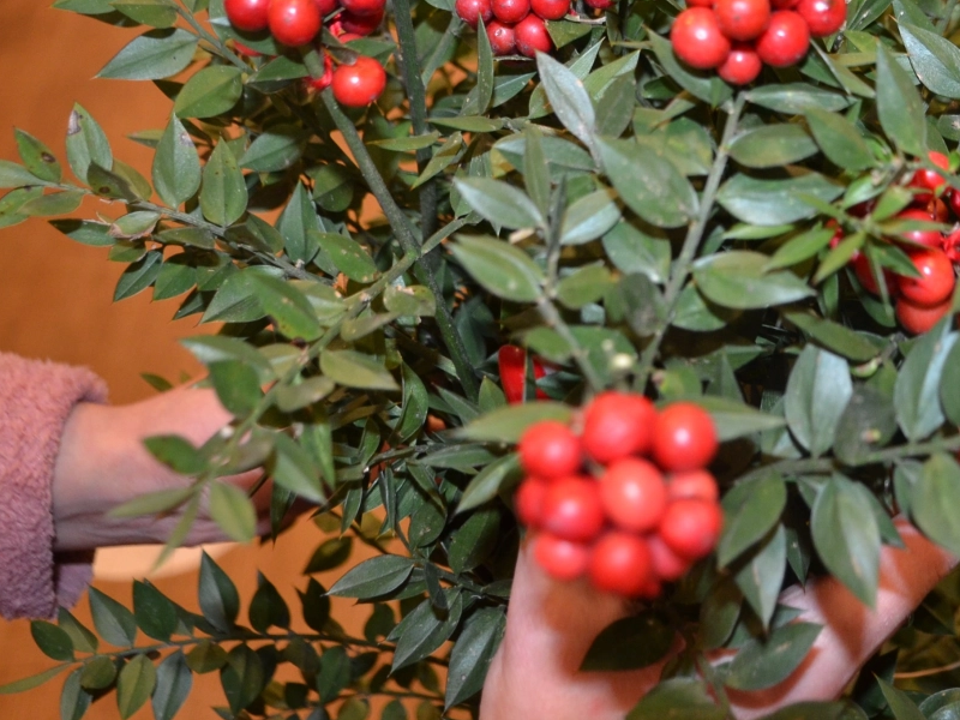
the red berry cluster at x=621, y=495 est. width	61 millimeters.
range to the red berry cluster at x=621, y=495	493 millimeters.
